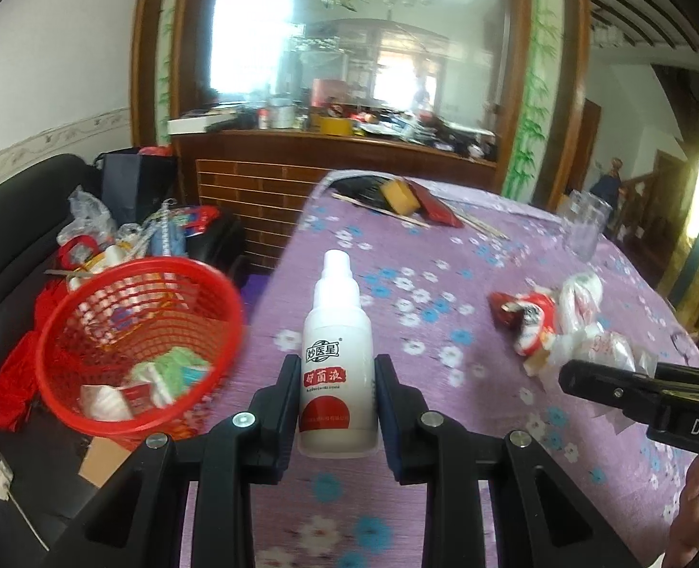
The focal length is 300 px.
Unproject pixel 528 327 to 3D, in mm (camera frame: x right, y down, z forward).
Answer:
(180, 43, 255)

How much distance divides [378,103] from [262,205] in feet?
1.85

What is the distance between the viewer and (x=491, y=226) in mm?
577

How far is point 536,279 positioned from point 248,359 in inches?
17.26

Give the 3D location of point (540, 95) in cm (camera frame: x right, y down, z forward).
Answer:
(73.0, -71.4, 76.8)

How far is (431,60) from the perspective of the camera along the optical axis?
79.4cm

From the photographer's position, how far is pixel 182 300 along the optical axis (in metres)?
0.29

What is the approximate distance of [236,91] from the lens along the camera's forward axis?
3.173 ft

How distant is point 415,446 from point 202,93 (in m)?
1.38

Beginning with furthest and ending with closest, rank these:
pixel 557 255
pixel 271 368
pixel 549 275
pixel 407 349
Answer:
pixel 557 255, pixel 549 275, pixel 407 349, pixel 271 368

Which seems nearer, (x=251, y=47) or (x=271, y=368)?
(x=271, y=368)

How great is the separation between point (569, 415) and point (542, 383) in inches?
1.85

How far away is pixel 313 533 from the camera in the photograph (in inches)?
4.99

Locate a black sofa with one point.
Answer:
(0,254)

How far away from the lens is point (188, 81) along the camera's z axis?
0.85 metres

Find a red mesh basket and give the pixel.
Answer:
(142, 341)

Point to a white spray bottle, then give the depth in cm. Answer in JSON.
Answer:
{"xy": [338, 350], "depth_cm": 10.7}

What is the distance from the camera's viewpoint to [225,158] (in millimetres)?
929

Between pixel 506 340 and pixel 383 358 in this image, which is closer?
pixel 383 358

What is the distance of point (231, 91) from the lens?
0.97 metres

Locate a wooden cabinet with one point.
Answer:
[321, 168]
